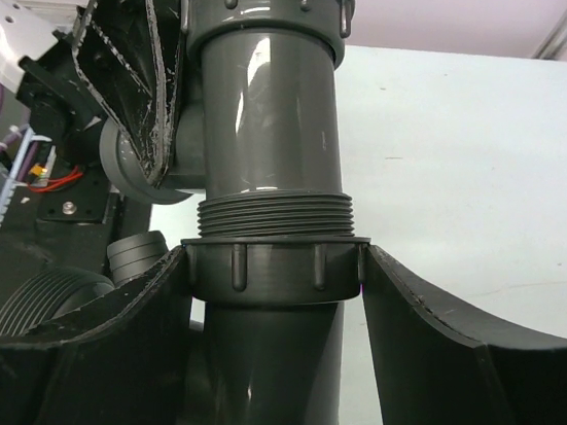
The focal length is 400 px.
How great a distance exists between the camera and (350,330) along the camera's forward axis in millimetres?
428

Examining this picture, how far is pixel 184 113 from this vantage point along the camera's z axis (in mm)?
165

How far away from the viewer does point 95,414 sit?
0.223 ft

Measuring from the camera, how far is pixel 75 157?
0.456 m

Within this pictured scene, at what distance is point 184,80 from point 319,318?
0.109 metres

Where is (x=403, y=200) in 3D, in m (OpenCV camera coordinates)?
(0.159, -0.017, 0.530)

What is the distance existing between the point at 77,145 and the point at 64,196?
0.217 feet

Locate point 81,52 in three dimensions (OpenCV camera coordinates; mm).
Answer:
(-96, -76, 185)

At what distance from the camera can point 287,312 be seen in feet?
0.414

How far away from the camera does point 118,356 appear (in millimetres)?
75

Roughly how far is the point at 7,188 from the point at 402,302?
1.690 feet

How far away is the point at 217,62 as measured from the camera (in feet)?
0.454

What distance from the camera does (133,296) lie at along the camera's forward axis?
0.308ft

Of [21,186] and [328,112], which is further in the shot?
[21,186]

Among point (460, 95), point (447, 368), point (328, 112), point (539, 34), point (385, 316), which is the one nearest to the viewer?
point (447, 368)

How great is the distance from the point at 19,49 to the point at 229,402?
377mm

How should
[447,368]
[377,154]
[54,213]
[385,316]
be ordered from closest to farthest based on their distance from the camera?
[447,368] < [385,316] < [54,213] < [377,154]

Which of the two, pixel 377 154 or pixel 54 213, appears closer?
pixel 54 213

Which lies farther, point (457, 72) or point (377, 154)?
point (457, 72)

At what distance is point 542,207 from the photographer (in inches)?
21.74

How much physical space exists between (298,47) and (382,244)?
38.4 centimetres

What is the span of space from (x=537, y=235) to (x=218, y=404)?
1.748 ft

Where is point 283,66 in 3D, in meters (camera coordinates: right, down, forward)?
(0.000, -0.049, 0.133)
